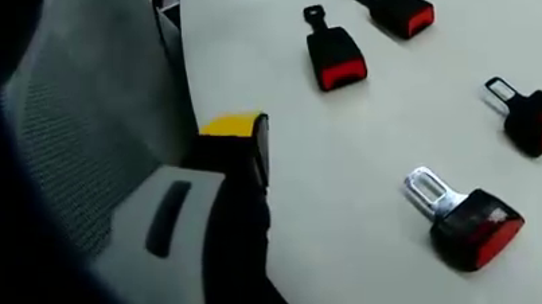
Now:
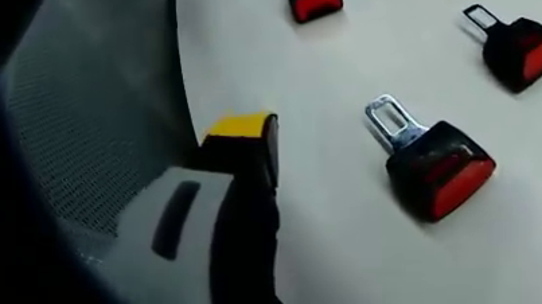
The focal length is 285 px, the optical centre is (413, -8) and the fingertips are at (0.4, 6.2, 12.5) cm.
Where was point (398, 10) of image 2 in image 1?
[421, 80]
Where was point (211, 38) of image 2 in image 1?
[227, 89]
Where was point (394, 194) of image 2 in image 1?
[437, 253]
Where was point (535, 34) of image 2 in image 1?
out of view
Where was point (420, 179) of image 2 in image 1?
[463, 240]
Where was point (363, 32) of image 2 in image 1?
[390, 104]
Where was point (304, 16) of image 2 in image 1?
[329, 85]
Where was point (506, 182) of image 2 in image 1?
[534, 234]
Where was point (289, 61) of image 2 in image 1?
[320, 131]
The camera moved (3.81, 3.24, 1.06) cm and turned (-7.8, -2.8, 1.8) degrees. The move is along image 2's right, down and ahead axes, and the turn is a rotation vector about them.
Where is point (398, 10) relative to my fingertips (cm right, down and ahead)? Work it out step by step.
In image 1: (421, 80)
Lens distortion: small
Corrected for the turn = (421, 80) rotated by (7.8, 2.8, -1.8) degrees = (437, 39)
Shift in x = 437 - 398 = 39 px
Pixels from centre = 437 - 413 = 24 px
Depth = (focal length * move right - pixels from centre * move ahead) / shift = (285 * 3.81 - 24 * 1.06) / 39 = (1085.85 - 25.44) / 39 = 1060.41 / 39 = 27.2 cm
Right of the camera = (x - centre x) * depth / focal length = (398 - 413) * 27.2 / 285 = -1.4 cm
Down from the camera = (y - centre y) * depth / focal length = (10 - (-8)) * 27.2 / 285 = 1.7 cm
Offset = (right, down, depth) - fingertips = (-1.4, 1.7, 27.2) - (0.4, 6.2, 12.5) = (-1.8, -4.5, 14.7) cm
Would the fingertips close on that exact spot? no
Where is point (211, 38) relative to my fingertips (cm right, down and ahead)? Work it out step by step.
In image 1: (227, 89)
Lens distortion: too large to triangulate
Depth: about 24.0 cm
Right of the camera: about -21.1 cm
Down from the camera: about 4.8 cm
Offset = (right, down, depth) - fingertips = (-21.1, 4.8, 24.0) - (0.4, 6.2, 12.5) = (-21.5, -1.4, 11.5) cm
Would the fingertips close on that exact spot? no
